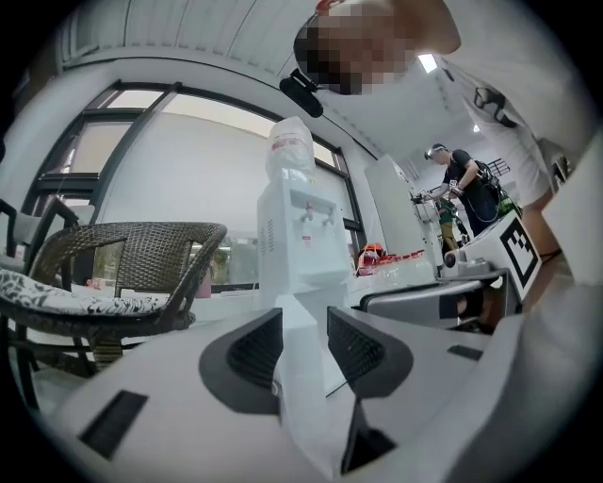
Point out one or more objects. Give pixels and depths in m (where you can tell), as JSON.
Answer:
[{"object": "dispenser", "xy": [302, 236], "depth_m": 0.493}, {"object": "person", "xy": [461, 179]}]

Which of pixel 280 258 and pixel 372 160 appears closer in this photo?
pixel 280 258

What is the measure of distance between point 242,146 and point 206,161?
0.417 meters

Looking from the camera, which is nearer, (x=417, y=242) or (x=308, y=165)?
(x=308, y=165)

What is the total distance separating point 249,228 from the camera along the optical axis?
1051mm

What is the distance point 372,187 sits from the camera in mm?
1771

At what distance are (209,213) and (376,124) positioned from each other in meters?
3.013

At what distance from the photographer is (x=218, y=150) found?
1.032 meters

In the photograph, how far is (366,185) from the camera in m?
1.851

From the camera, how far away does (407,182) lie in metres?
1.651

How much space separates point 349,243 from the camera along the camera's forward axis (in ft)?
6.251

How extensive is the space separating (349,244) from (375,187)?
2.841ft

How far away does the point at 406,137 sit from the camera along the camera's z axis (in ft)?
7.291

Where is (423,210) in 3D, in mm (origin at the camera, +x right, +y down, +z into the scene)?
(1495, -373, 1476)

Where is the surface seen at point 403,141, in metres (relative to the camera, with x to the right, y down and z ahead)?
(2.139, -2.136, 2.354)

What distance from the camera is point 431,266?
0.944 meters

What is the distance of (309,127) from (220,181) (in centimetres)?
171.4

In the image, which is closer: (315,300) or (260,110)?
(315,300)
